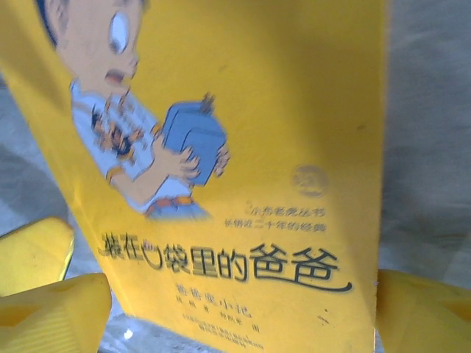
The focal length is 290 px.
**In normalised coordinates running from -1 at the left edge to +1 at the right edge, is the cartoon boy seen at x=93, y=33's horizontal coordinate negative or positive?**
negative

**Looking from the bottom of the picture upward, is the yellow comic book seen earlier than the cartoon boy?**
yes

**When the wrist drifts left in the image from above the yellow comic book, is it going toward or away from the cartoon boy?**
toward

